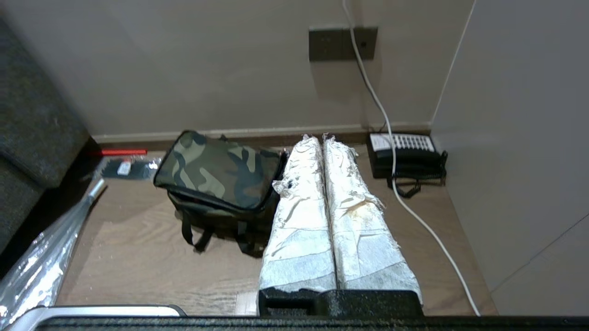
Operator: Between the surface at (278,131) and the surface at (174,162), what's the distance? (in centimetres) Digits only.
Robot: 37
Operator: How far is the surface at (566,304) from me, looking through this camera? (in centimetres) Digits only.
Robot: 50
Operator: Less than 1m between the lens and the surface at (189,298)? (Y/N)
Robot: Y
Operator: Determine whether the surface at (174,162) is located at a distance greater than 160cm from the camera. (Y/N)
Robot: N
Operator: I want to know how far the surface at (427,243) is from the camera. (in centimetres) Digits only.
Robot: 80
